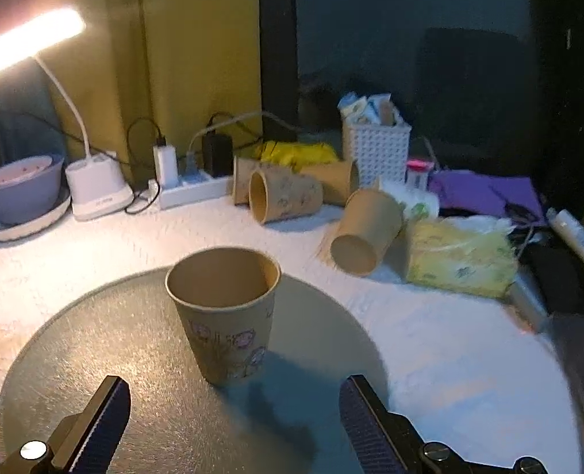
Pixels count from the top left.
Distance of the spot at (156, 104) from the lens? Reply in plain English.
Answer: In camera coordinates, the spot at (156, 104) has a depth of 51.1cm.
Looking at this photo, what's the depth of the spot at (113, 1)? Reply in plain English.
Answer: The range from the camera to the spot at (113, 1) is 39.3cm.
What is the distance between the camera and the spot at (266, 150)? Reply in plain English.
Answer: The camera is separated from the spot at (266, 150) by 57.2cm.
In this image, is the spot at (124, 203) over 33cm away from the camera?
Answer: Yes.
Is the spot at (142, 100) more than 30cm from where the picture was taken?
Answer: Yes.
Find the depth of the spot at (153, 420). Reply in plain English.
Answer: Looking through the camera, the spot at (153, 420) is about 20.4cm away.
